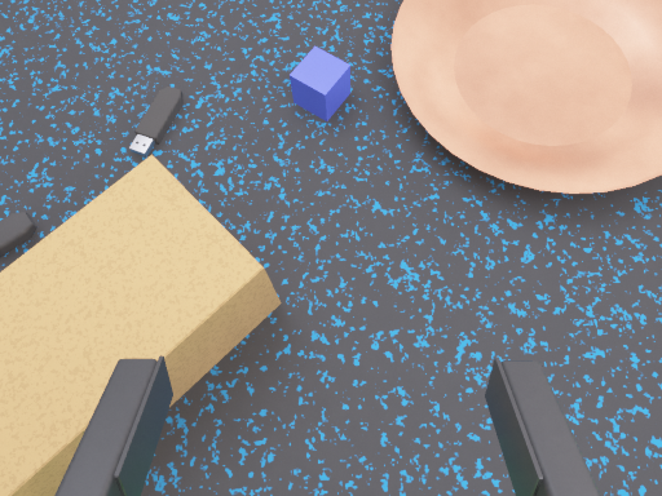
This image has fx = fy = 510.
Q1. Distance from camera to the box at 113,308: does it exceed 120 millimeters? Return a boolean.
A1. True

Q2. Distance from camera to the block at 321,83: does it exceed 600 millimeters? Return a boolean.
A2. False

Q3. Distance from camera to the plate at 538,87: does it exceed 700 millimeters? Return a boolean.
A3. False

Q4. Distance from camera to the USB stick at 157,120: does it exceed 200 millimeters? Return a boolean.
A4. True

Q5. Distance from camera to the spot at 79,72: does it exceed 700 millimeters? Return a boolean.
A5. False

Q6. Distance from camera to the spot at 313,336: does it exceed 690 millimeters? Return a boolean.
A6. False

